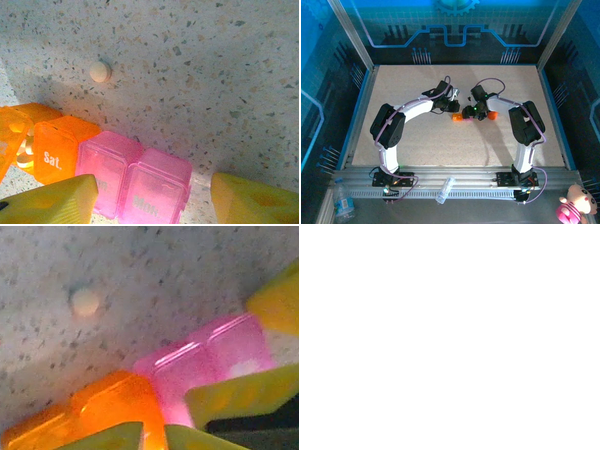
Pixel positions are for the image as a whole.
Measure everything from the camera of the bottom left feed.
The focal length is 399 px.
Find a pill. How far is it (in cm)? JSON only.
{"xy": [86, 302], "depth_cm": 15.8}
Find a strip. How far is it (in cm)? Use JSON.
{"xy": [158, 386], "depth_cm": 15.1}
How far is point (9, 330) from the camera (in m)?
0.15
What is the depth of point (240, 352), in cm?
16.8
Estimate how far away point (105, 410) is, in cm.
14.1
